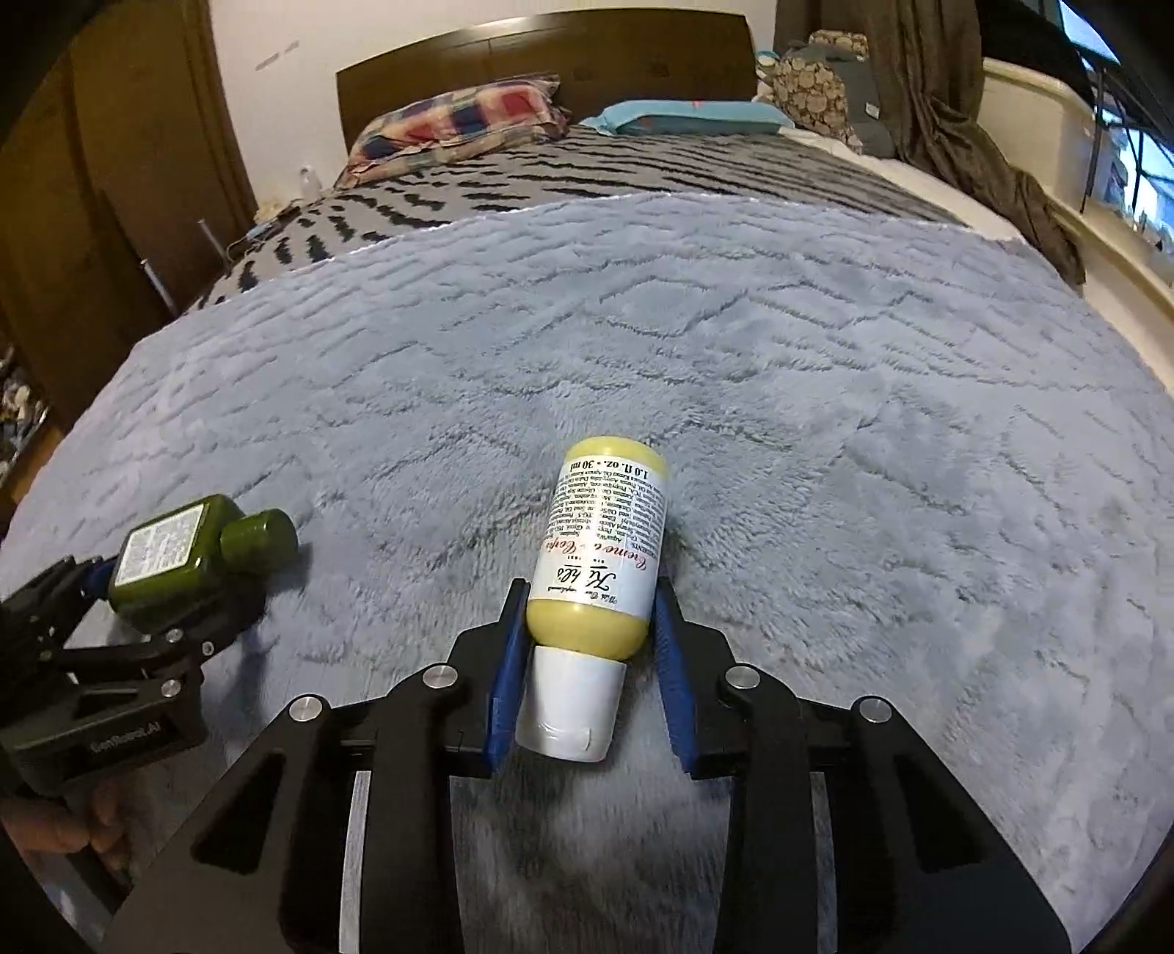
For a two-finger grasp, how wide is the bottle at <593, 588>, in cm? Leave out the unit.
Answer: 2.7
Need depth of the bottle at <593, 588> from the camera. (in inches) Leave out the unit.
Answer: 3.8
